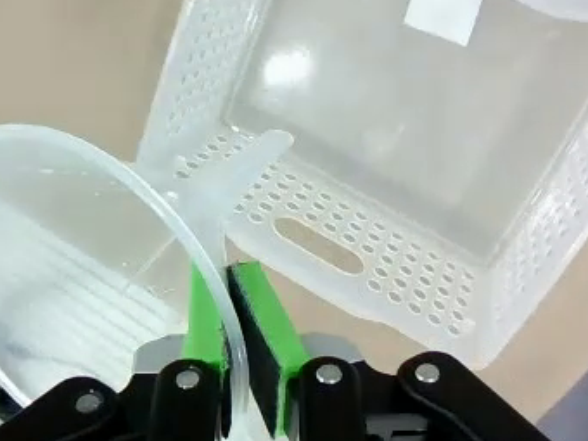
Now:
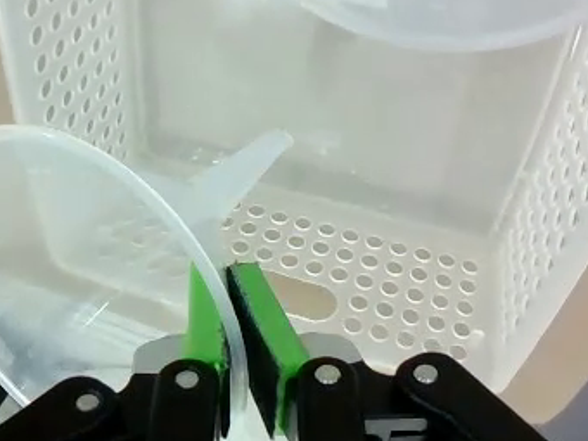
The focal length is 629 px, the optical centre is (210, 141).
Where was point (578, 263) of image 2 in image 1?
[573, 248]
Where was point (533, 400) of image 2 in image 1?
hidden
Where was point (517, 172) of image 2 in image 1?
[525, 201]
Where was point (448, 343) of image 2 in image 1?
[448, 318]
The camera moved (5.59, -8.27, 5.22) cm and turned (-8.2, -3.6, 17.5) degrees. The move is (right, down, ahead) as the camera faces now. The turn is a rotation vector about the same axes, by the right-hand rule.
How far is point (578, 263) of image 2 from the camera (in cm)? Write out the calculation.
Match in image 1: (573, 248)
Lens distortion: too large to triangulate
Depth ≈ 18.8 cm
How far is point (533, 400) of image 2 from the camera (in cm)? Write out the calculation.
Match in image 1: hidden, so can't triangulate
Depth ≈ 35.0 cm
